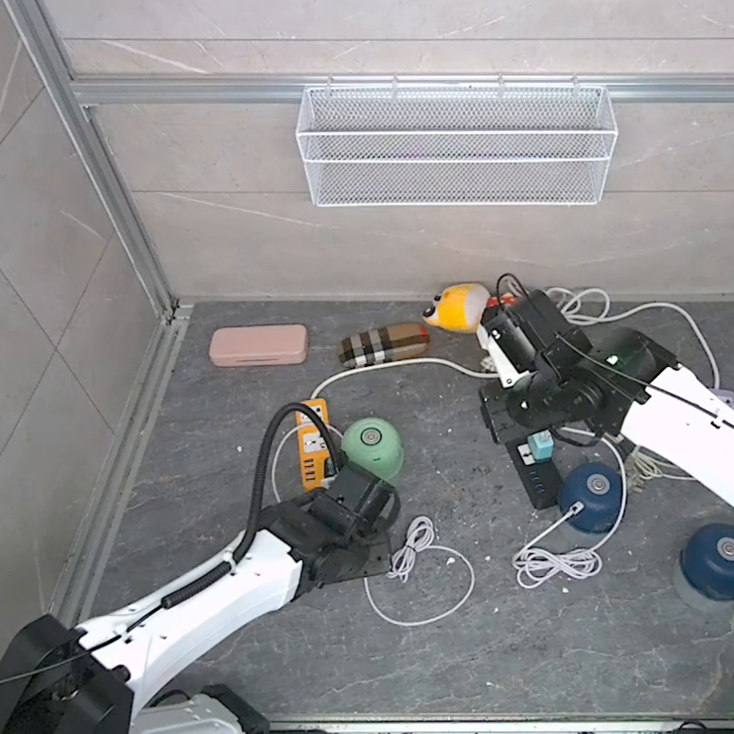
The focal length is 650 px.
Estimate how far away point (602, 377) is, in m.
0.53
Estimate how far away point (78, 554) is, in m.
0.97
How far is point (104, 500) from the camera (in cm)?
102.3
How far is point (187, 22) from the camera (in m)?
0.87
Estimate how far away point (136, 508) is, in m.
0.97
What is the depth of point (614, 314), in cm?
119.9
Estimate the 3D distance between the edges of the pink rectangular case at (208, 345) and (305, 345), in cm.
16.9
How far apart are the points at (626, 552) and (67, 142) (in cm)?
101.3
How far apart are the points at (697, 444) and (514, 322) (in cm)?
19.3
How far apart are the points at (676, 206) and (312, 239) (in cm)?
63.8
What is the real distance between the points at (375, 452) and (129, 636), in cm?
45.9
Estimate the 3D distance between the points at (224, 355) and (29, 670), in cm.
74.2
